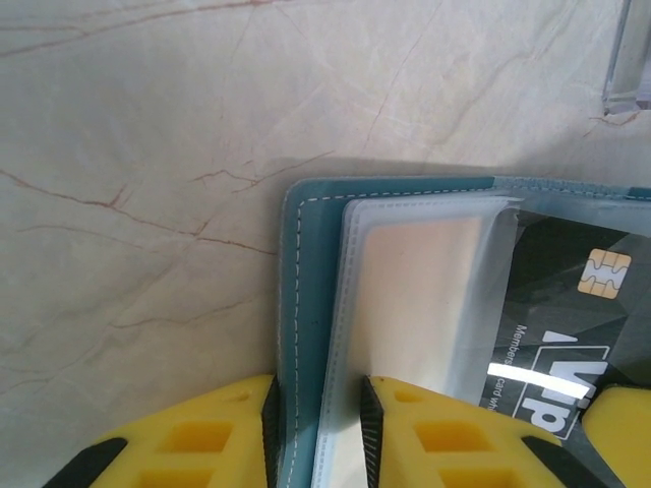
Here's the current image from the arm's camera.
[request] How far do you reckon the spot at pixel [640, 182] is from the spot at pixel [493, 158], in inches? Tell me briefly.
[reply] It comes to 3.2 in.
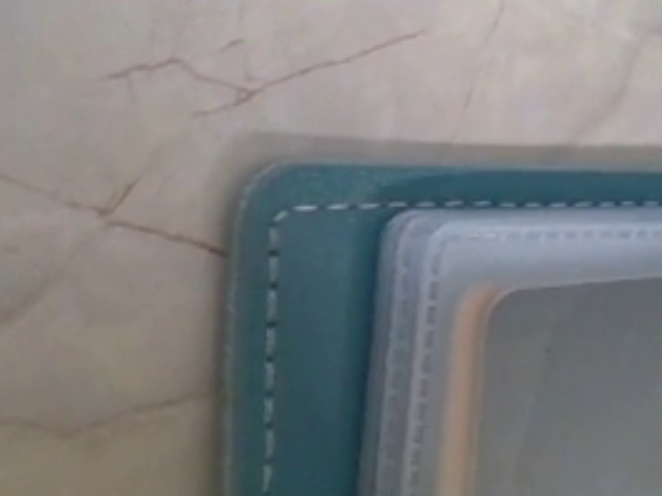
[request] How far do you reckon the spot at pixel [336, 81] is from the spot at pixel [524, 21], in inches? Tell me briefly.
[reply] It comes to 0.8 in.
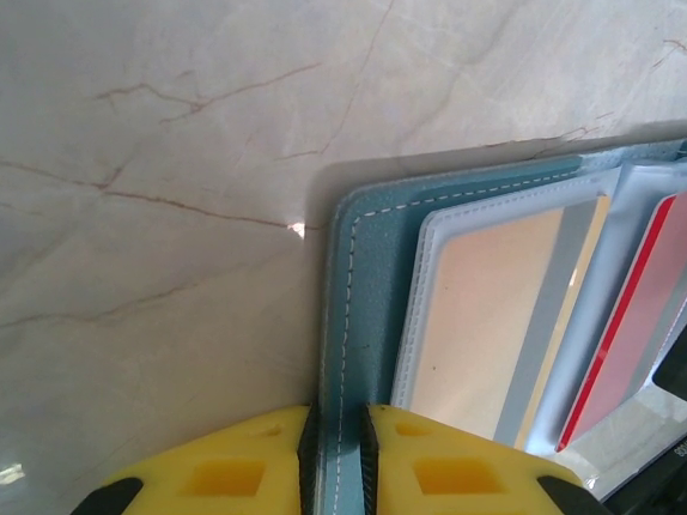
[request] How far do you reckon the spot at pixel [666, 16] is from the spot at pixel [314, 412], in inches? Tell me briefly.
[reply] It comes to 4.2 in.
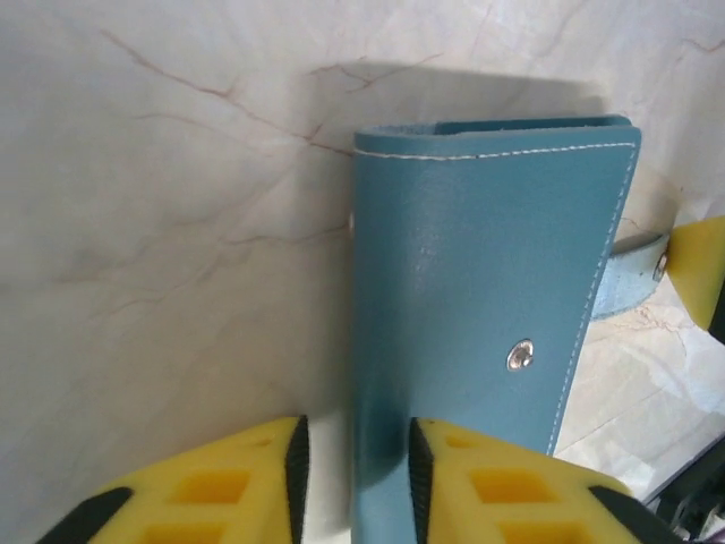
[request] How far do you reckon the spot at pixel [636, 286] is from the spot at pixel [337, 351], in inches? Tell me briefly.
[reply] It comes to 4.5 in.
